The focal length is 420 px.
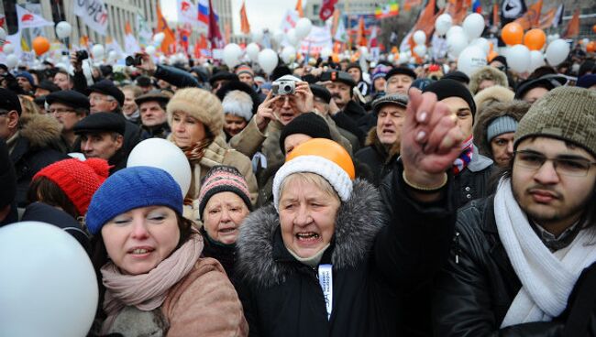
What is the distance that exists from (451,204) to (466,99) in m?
2.09

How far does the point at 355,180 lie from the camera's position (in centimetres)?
211

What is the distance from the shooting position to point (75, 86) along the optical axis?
662 centimetres

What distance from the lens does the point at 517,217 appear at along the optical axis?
1.55 m

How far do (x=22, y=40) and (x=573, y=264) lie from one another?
19.0 m

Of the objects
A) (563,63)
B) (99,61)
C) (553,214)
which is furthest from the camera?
(99,61)

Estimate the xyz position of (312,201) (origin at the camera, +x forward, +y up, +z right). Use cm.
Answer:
(189, -15, 6)

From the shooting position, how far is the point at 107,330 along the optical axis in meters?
1.63

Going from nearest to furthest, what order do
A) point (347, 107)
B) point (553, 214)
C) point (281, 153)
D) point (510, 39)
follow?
point (553, 214) → point (281, 153) → point (347, 107) → point (510, 39)

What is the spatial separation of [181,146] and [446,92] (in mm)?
2156

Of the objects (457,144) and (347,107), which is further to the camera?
(347,107)

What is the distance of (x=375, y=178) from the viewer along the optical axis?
346 cm

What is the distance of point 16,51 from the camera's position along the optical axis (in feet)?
42.1

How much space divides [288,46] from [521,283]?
14.6m

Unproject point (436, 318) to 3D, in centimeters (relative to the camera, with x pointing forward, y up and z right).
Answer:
(162, -58, 53)

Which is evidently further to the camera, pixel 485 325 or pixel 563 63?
pixel 563 63

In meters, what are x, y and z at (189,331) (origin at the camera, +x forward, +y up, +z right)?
(1.54, -0.59, -0.40)

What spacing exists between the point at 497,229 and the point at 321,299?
0.75 meters

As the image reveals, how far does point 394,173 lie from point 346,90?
470cm

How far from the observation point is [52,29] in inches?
2034

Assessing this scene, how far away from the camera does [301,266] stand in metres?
1.85

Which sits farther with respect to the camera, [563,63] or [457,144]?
[563,63]

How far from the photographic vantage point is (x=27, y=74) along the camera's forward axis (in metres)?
9.60
